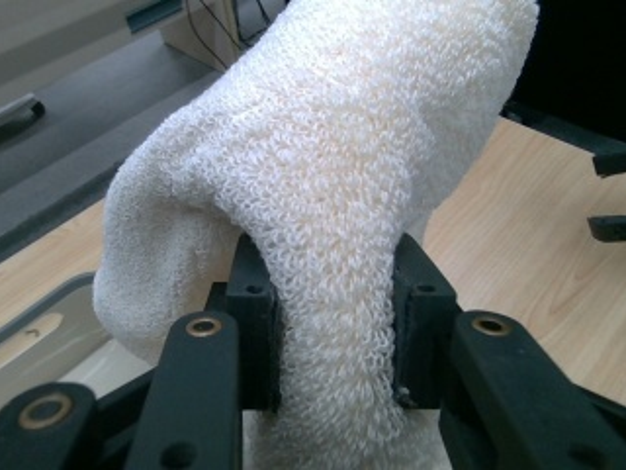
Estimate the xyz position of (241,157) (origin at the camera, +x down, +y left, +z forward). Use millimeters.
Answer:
(-16, 15, 87)

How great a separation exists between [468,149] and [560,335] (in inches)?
12.81

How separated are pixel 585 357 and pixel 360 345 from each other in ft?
1.213

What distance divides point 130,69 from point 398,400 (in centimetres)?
209.0

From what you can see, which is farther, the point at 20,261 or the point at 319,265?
the point at 20,261

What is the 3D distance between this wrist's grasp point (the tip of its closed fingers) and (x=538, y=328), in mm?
344

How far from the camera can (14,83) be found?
1.192 metres

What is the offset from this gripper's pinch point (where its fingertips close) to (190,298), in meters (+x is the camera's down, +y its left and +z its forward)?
(0.012, 0.038, 0.015)

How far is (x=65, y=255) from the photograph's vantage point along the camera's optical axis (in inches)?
18.45

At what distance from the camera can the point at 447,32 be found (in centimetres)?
9.9

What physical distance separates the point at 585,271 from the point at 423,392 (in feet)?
1.345

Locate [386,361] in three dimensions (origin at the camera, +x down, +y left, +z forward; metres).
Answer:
(0.024, -0.014, 0.082)

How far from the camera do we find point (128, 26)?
135.5cm

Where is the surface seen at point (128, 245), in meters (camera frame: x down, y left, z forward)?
(0.003, 0.055, 0.122)

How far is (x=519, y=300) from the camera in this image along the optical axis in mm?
403

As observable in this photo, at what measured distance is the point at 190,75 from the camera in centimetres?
176.2

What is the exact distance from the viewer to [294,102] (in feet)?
0.295

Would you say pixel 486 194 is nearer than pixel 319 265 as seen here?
No

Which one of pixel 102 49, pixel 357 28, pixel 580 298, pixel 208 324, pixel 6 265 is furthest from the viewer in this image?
pixel 102 49

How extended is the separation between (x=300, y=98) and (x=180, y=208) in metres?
0.039

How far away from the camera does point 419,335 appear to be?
3.16 inches

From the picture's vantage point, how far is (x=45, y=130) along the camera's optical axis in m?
1.601

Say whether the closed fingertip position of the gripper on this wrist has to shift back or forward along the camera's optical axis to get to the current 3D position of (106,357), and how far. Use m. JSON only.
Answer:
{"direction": "forward", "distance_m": 0.271}

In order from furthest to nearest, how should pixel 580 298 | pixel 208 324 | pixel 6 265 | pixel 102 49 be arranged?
pixel 102 49 → pixel 6 265 → pixel 580 298 → pixel 208 324

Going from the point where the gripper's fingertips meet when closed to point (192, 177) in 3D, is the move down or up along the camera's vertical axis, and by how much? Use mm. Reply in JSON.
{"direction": "up", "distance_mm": 20}

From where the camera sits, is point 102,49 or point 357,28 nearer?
point 357,28

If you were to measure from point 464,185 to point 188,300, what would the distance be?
43.0cm
